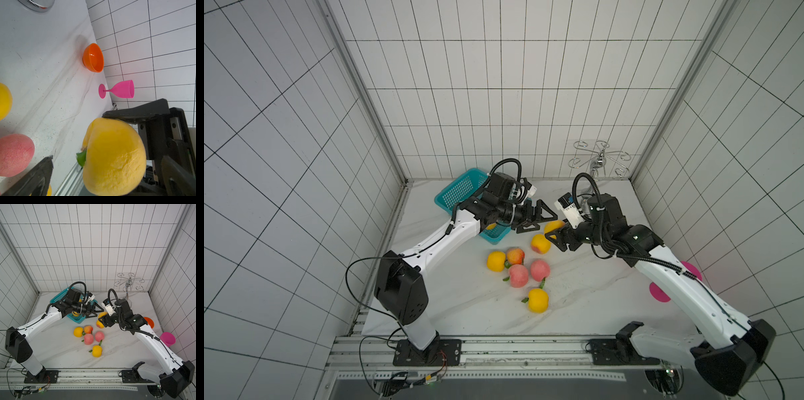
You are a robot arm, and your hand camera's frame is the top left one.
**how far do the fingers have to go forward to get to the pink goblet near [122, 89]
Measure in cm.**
Looks like 40.6 cm.

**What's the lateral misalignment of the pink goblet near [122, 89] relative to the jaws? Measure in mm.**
About 84 mm right, I think.

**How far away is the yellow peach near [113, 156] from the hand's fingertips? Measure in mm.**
roughly 9 mm

